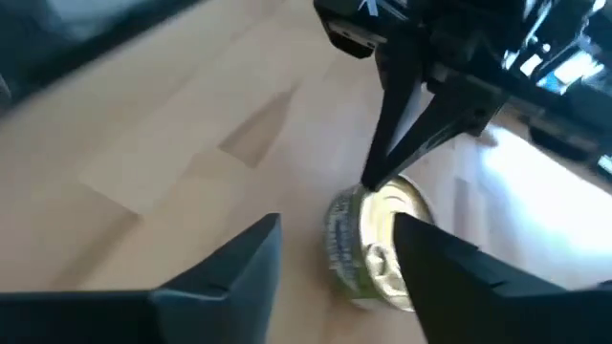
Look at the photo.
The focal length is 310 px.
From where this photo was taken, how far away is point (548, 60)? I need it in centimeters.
15.0
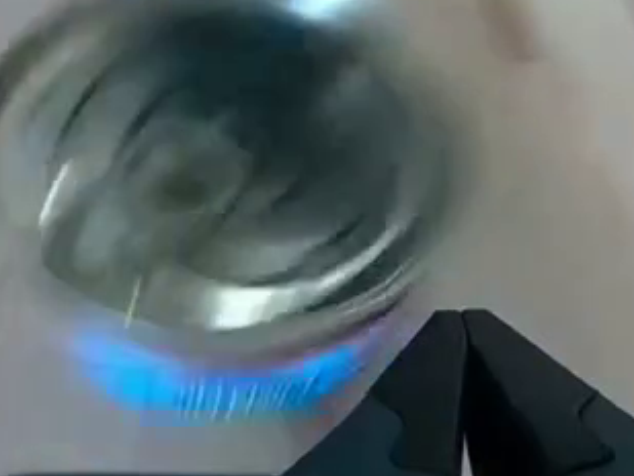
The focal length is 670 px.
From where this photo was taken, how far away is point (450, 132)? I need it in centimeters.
18.0
